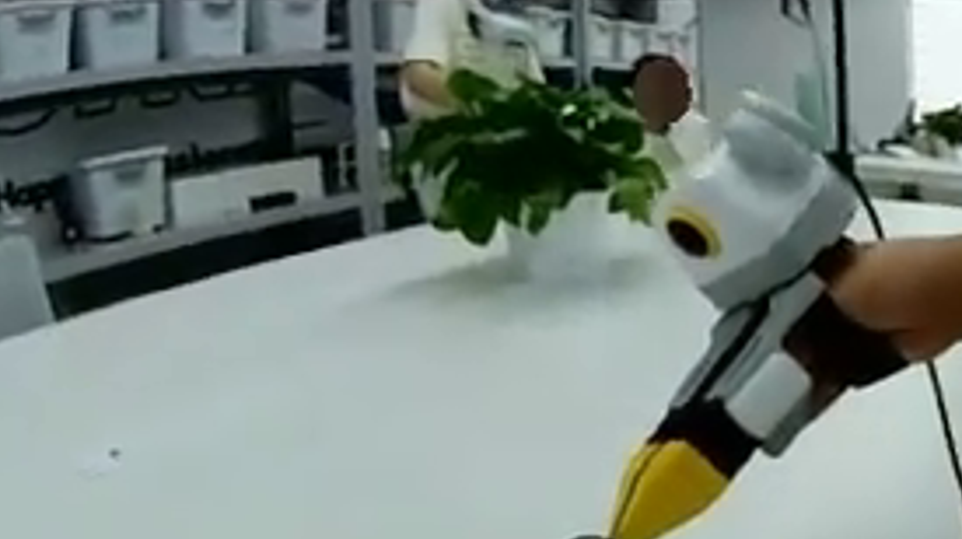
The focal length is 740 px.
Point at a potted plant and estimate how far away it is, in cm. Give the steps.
Location: (533, 159)
Opposite edges: (501, 233), (567, 93)
Size in the image = √((567 - 501)² + (233 - 93)²) = 155 px
Real size ≈ 20.9 cm
Depth = focal length · real size / size in the image = 740 · 20.9 / 155 = 99.8 cm
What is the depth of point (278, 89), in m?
2.787
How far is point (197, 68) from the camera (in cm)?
197.2
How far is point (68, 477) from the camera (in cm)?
48.8
